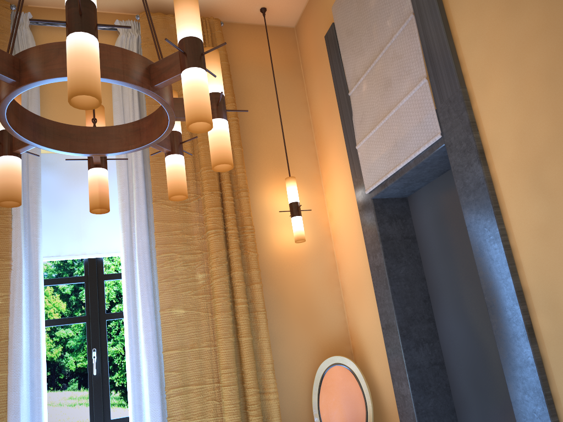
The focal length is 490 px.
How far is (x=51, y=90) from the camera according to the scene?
3.78 meters

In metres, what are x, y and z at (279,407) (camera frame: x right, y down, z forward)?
(-0.02, 1.29, 3.38)

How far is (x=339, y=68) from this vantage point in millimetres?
3753

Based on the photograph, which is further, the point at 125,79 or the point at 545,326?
the point at 545,326

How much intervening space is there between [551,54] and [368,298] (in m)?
2.07

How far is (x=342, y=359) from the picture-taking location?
3.61 m

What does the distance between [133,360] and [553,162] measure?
2.75 metres

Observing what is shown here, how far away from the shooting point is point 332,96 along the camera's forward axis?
3987 mm

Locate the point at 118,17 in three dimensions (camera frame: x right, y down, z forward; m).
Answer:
(-1.39, -1.73, 4.15)

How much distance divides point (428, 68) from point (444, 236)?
1051 millimetres

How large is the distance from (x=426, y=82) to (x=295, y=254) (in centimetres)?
178

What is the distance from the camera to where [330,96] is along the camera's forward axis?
4.02 meters

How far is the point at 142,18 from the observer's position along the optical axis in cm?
401

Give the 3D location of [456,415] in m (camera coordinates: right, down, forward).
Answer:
(1.11, 1.23, 3.10)

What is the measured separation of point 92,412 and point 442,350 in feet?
8.05

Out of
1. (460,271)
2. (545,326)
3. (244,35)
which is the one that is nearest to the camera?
(545,326)

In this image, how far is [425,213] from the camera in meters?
3.30

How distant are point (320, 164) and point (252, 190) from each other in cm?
68

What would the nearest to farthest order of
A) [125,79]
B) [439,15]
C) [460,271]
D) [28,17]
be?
[125,79] → [439,15] → [460,271] → [28,17]

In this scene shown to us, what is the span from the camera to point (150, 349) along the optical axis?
3.28m

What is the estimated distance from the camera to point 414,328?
3191 mm

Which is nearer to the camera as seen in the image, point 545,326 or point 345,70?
point 545,326

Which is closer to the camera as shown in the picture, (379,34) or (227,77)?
(379,34)
